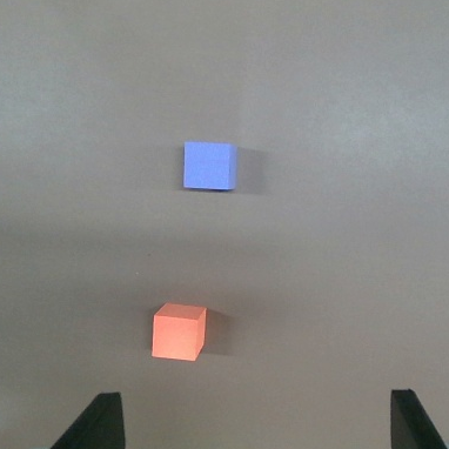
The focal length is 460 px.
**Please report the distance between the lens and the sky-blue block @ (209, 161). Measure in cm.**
~59.4 cm

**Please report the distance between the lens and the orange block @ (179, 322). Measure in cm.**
~63.0 cm

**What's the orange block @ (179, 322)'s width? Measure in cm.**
~7.1 cm

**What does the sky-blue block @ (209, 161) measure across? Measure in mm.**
~66 mm

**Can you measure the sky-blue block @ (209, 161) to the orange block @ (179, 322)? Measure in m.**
~0.225 m

